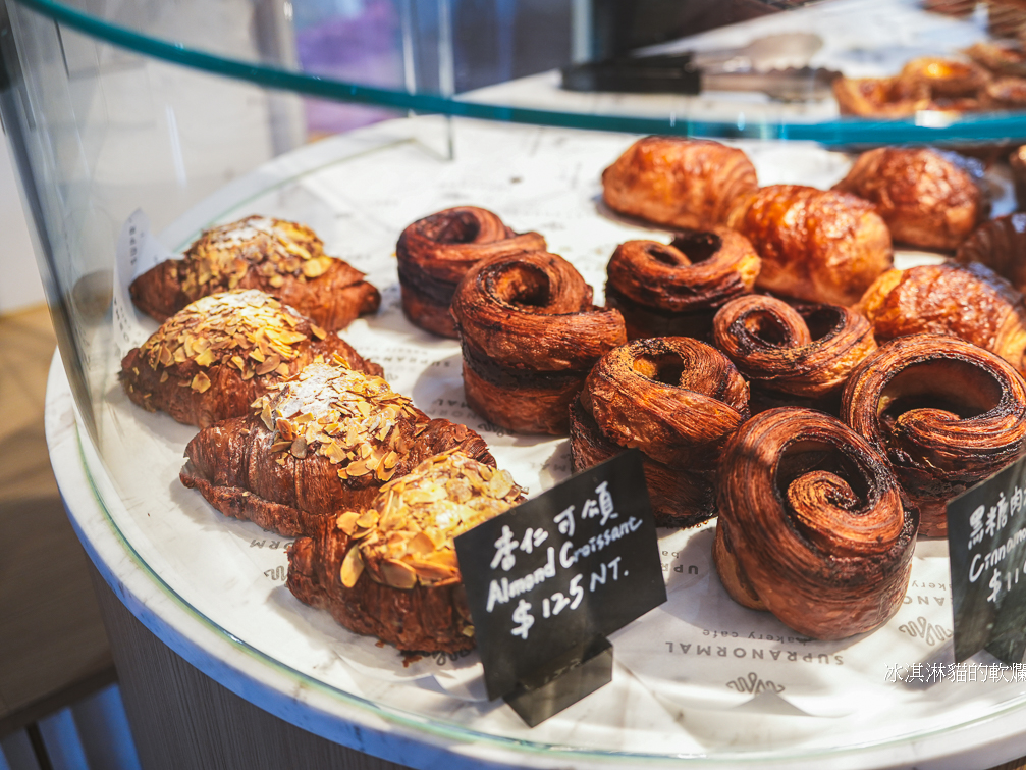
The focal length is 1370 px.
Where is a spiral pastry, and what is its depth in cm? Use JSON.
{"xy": [811, 524], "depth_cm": 53.0}
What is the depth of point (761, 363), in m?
0.641
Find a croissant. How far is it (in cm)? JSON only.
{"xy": [317, 449], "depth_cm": 58.4}
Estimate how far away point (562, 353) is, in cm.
64.2
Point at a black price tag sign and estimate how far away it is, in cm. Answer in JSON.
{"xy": [561, 583], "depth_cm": 51.5}
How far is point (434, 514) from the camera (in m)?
0.533
